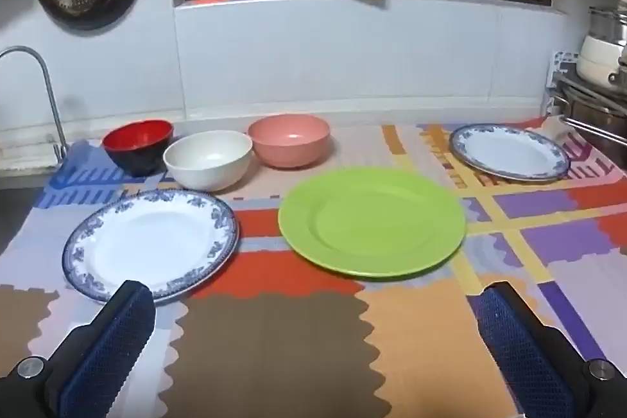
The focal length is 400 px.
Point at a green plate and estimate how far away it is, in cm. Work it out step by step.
Location: (354, 221)
Edges: (278, 218), (465, 226)
Apparent size = sqrt((465 - 278)^2 + (226 - 218)^2) = 187 px
True size: about 21.8 cm
Depth = focal length * true size / apparent size = 400 * 21.8 / 187 = 46.6 cm
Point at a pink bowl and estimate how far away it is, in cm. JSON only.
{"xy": [294, 151], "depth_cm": 56.1}
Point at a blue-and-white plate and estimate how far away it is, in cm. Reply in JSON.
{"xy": [165, 241], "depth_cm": 44.3}
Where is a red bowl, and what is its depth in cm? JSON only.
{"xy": [144, 160], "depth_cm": 55.8}
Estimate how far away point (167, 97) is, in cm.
68.4
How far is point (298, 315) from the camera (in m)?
0.346
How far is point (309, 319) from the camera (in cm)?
34.3
